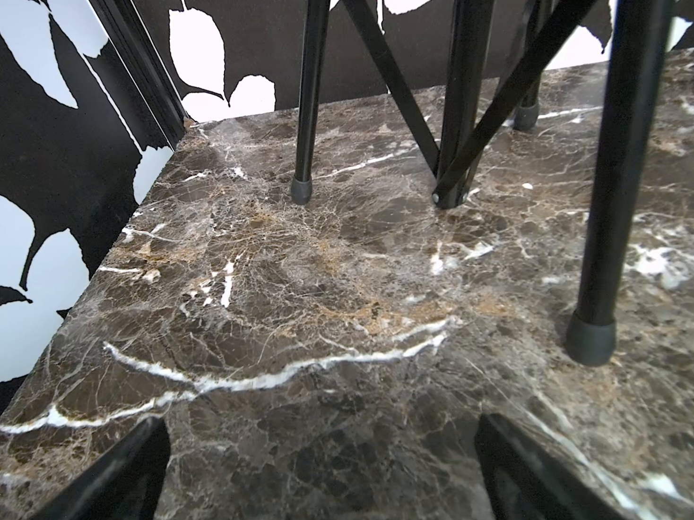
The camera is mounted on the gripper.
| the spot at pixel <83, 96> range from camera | 30.1 centimeters |
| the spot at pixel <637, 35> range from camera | 10.0 centimeters |
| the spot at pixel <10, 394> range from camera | 23.7 centimeters |
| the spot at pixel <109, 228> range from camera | 33.0 centimeters |
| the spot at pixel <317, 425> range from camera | 16.5 centimeters |
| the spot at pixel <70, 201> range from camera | 28.7 centimeters |
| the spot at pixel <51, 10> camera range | 26.9 centimeters |
